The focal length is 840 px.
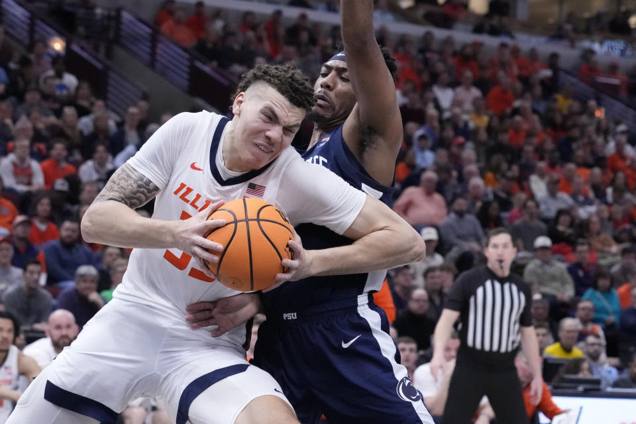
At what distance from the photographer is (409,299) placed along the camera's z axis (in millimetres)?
9891

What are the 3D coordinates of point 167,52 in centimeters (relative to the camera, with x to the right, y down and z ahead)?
(-255, -270, 1434)

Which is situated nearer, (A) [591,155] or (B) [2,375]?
(B) [2,375]

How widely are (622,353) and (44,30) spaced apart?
9.85 metres

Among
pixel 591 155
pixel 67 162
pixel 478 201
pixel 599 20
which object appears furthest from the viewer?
pixel 599 20

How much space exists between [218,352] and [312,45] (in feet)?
42.1

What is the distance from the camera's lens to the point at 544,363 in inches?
333

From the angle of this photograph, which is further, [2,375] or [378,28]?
[378,28]

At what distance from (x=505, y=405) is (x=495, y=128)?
9.61 metres

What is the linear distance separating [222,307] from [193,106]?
35.5 feet

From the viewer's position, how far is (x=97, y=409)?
3.52m

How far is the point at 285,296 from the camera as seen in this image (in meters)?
3.72

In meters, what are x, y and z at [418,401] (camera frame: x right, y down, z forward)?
(0.43, 0.81, 3.63)

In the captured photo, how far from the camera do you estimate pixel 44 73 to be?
12.3 metres

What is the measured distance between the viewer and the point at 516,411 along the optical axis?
6648 mm

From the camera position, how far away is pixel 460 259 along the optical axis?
36.2 ft

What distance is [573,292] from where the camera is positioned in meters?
11.5

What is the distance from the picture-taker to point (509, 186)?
13.7 m

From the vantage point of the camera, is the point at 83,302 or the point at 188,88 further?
the point at 188,88

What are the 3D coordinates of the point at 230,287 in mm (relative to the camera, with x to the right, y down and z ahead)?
(-331, 288, 3211)

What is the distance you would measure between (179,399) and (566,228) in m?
10.6

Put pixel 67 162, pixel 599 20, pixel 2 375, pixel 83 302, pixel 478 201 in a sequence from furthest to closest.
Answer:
1. pixel 599 20
2. pixel 478 201
3. pixel 67 162
4. pixel 83 302
5. pixel 2 375

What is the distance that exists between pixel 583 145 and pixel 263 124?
47.4ft
